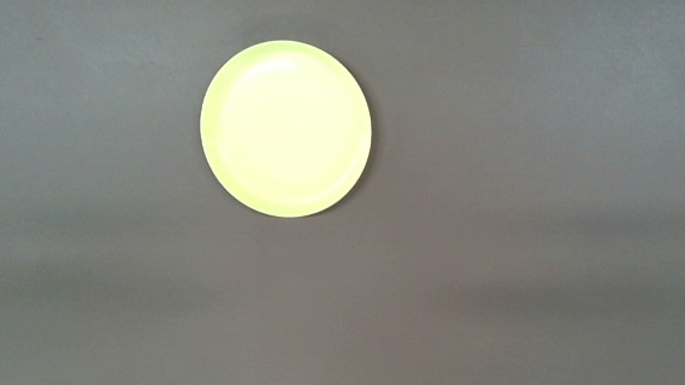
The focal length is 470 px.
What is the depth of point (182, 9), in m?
0.486
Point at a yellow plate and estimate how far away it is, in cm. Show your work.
Pixel: (287, 128)
Endpoints: (286, 41), (286, 217)
Span in pixels = 217 - 41 = 176 px
Actual span ≈ 18.7 cm
Depth = focal length · actual span / span in pixels = 470 · 18.7 / 176 = 49.9 cm
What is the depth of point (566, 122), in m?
0.504
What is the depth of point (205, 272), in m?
0.570
